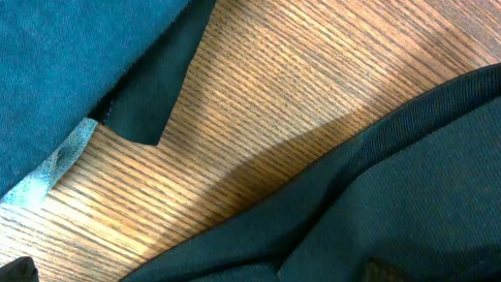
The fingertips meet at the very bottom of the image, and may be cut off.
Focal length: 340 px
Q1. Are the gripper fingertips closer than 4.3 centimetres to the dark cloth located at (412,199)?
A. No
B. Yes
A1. A. No

